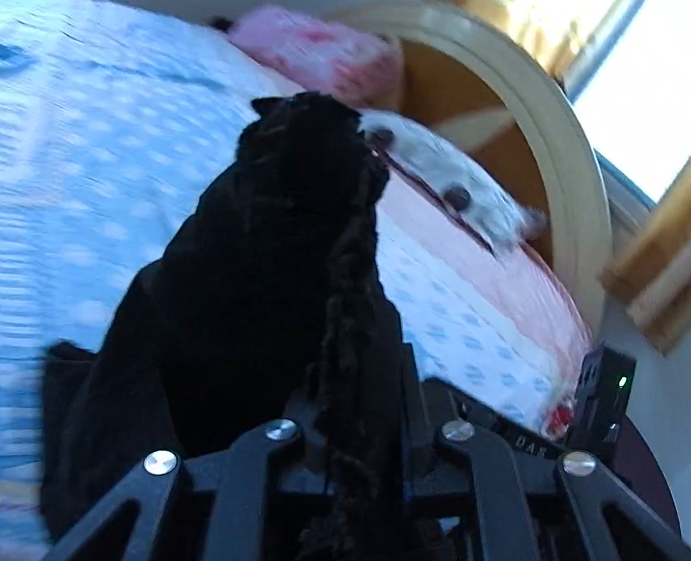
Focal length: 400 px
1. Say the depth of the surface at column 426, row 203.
935 millimetres
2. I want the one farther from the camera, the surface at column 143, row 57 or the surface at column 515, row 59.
the surface at column 515, row 59
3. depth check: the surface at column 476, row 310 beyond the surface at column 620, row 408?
yes
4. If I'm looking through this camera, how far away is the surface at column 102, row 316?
296 millimetres
